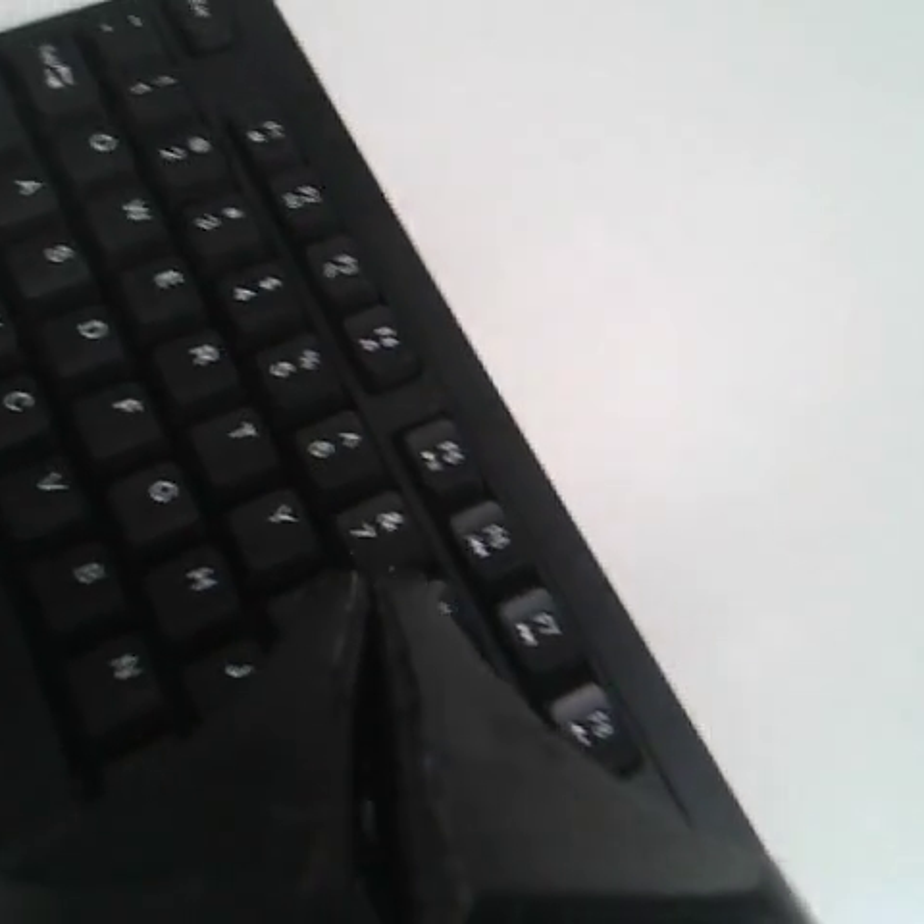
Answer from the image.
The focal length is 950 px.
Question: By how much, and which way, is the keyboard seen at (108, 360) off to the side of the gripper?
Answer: 5.3 centimetres left

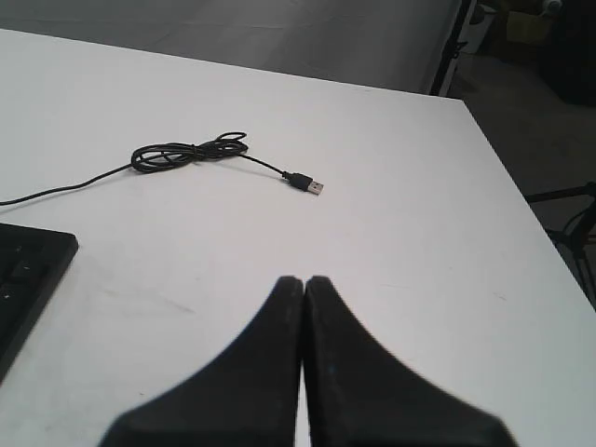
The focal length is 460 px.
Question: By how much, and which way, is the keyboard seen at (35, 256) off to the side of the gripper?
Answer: 15.9 centimetres left

